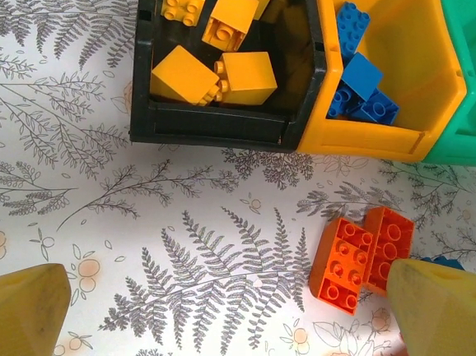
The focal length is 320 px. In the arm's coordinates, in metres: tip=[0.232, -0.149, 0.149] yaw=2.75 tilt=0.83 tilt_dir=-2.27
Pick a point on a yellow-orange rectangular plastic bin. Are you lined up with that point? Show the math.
Yellow-orange rectangular plastic bin: pixel (367, 138)
Spot straight below the gripper: (163, 272)
Offset right in the picture ≈ 0.147 m
Offset up in the picture ≈ 0.097 m
Picture right, in the arm's axes = (cos(yaw), sin(yaw)) = (cos(2.75), sin(2.75)) = (-0.924, 0.382)
Picture up, in the arm's axes = (-sin(yaw), cos(yaw)) = (-0.382, -0.924)
Move = offset right · picture right + offset up · picture up = 0.147 · (-0.924, 0.382) + 0.097 · (-0.382, -0.924) = (-0.173, -0.033) m
Goal = tip + move = (0.232, -0.149) + (-0.173, -0.033) = (0.059, -0.182) m
Length of the move = √((-0.173)² + (-0.033)²) = 0.176 m
Lined up (within 0.02 m)? 0.176 ≥ 0.02, so no
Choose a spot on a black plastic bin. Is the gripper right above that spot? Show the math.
Black plastic bin: pixel (219, 126)
Spot straight below the gripper: (163, 272)
Offset right in the picture ≈ 0.028 m
Offset up in the picture ≈ 0.094 m
Picture right, in the arm's axes = (cos(yaw), sin(yaw)) = (cos(2.75), sin(2.75)) = (-0.924, 0.382)
Picture up, in the arm's axes = (-sin(yaw), cos(yaw)) = (-0.382, -0.924)
Move = offset right · picture right + offset up · picture up = 0.028 · (-0.924, 0.382) + 0.094 · (-0.382, -0.924) = (-0.062, -0.076) m
Goal = tip + move = (0.232, -0.149) + (-0.062, -0.076) = (0.170, -0.225) m
Length of the move = √((-0.062)² + (-0.076)²) = 0.098 m
Lined up (within 0.02 m)? 0.098 ≥ 0.02, so no
